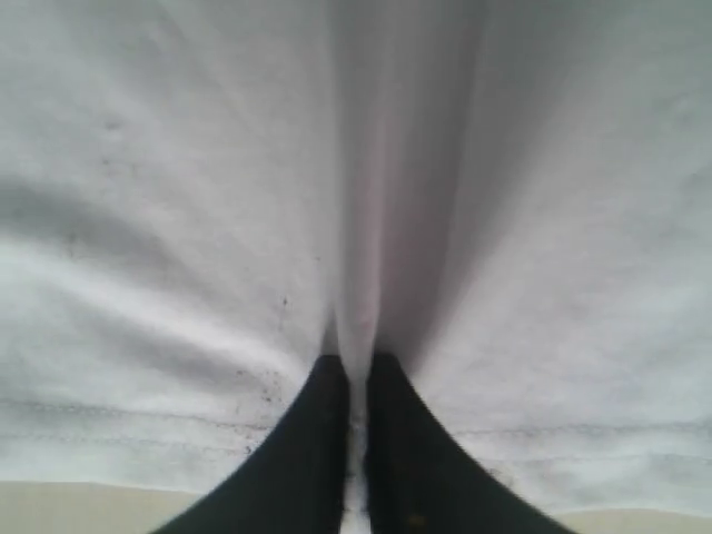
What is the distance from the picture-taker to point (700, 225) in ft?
0.341

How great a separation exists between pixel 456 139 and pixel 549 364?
5.1 cm

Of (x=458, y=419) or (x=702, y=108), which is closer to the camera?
(x=702, y=108)

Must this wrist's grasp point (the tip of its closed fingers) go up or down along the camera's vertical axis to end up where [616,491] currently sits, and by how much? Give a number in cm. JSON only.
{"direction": "down", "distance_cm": 2.2}

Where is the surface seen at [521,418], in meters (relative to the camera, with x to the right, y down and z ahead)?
(0.036, 0.038, 0.119)

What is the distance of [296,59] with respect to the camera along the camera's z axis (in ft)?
0.316

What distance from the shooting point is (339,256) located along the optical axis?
107 mm

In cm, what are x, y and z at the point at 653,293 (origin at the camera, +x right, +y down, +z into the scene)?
(5.9, 1.0, 10.9)

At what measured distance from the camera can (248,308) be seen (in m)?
0.114

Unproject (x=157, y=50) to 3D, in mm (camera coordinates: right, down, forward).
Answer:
(-35, -34, 97)

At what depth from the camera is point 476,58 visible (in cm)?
9.4

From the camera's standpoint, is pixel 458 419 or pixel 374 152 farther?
pixel 458 419

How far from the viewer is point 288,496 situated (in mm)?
68

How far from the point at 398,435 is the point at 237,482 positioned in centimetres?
2.6

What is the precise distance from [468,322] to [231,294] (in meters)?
0.049

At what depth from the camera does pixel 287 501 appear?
0.067 m

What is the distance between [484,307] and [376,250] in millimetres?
26

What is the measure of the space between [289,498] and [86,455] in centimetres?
7.9

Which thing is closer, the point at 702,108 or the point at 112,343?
the point at 702,108

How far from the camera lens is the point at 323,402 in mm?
95

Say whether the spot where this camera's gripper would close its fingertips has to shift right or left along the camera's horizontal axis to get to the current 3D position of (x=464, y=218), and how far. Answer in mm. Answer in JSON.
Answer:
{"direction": "right", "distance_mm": 22}

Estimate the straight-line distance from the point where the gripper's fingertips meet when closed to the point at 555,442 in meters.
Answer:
0.046

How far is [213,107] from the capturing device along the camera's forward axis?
0.334 ft

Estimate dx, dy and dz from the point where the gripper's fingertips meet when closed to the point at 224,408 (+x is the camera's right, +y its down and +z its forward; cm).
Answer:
(-2.8, 0.4, 0.1)

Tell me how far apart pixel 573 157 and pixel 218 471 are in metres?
0.099
